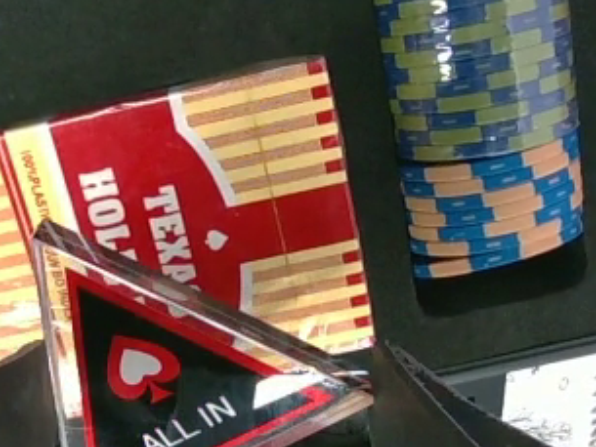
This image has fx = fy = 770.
pixel [278, 340] depth estimate (millimeters): 143
farther one between pixel [221, 393] and pixel [462, 299]: pixel [462, 299]
pixel [413, 330] vs pixel [124, 168] closest: pixel [124, 168]
pixel [512, 291] camera depth (millimeters): 187
pixel [307, 180] range from camera (millimeters): 163
